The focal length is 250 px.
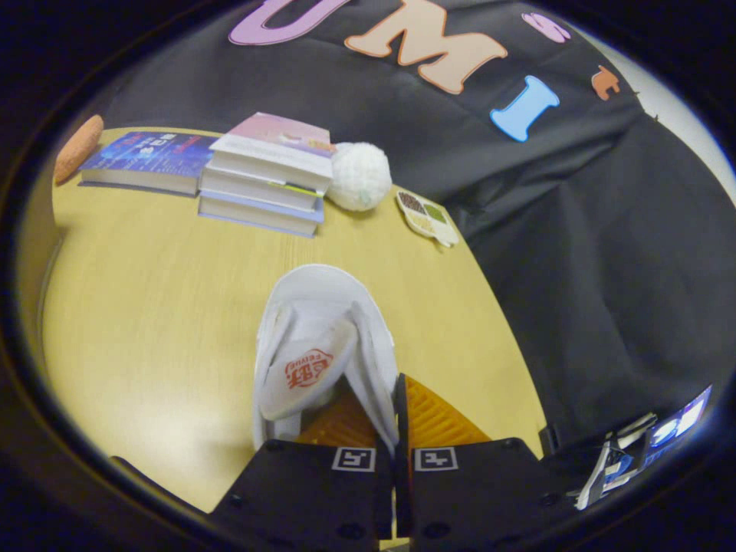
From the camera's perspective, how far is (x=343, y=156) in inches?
14.10

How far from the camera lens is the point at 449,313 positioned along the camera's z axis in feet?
1.28

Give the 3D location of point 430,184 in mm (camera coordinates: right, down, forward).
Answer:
(189, -332, 725)

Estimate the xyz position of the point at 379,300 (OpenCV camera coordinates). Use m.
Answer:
(0.016, 0.037, 0.335)

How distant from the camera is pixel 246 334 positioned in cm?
21.0

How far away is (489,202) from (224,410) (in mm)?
924

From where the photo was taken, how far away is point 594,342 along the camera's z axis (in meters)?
0.55

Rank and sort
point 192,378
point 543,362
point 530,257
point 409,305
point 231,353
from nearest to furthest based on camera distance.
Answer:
point 192,378 → point 231,353 → point 409,305 → point 543,362 → point 530,257

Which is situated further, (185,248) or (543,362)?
(543,362)

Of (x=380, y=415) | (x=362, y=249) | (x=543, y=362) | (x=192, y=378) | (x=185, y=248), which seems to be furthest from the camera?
(x=543, y=362)

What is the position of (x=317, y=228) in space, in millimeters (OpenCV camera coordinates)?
(-78, -84, 377)

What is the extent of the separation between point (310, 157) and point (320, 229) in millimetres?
128

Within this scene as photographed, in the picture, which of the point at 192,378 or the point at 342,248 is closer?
the point at 192,378

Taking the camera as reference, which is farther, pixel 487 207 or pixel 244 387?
pixel 487 207

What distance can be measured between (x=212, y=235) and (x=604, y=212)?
1067 mm

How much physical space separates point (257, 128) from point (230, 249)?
0.752 ft

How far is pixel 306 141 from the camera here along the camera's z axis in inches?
13.43

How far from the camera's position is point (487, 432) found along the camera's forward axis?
0.783ft

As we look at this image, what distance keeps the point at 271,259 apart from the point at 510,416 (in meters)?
0.42

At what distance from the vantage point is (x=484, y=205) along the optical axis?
780 millimetres

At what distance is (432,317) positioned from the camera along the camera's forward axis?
1.188 ft

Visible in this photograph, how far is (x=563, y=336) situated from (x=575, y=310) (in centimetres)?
11.3

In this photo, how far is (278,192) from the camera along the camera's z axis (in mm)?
287
